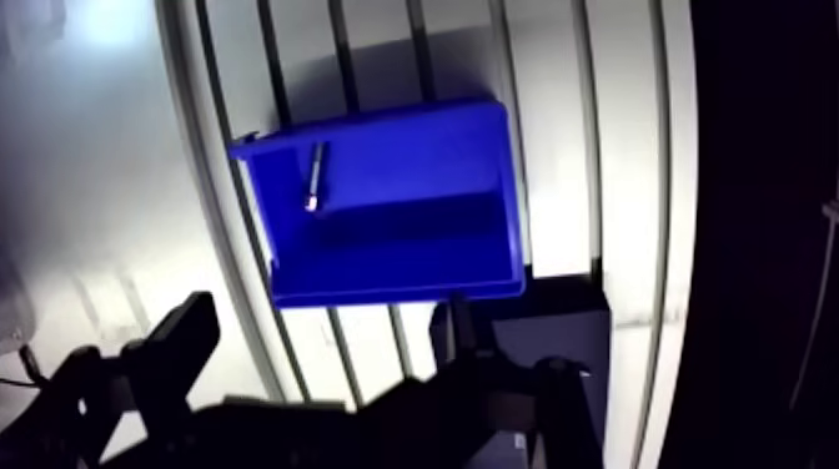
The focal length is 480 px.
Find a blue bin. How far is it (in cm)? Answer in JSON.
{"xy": [406, 238], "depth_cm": 31.4}
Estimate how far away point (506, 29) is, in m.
0.27
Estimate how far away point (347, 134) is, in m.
0.23
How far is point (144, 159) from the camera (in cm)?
33.1
